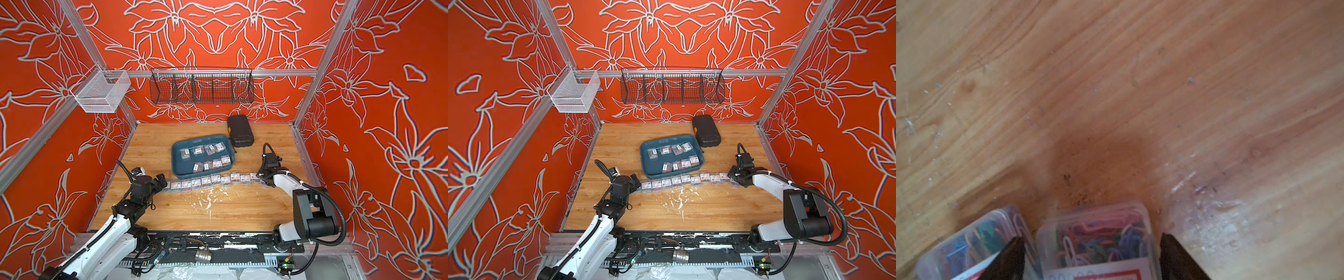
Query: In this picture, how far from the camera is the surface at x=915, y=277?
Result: 12.3 centimeters.
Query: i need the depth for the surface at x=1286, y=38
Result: 10.7 centimeters.
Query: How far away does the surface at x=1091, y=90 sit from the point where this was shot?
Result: 11.2 centimeters.
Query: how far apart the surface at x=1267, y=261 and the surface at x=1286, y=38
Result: 10.0 centimeters.
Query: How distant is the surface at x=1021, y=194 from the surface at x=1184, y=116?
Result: 9.9 centimeters.
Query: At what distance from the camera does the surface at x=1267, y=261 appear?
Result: 11.5 centimeters.
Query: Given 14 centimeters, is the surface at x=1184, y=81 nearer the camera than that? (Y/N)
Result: Y.
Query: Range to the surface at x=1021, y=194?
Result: 11.7 centimeters.
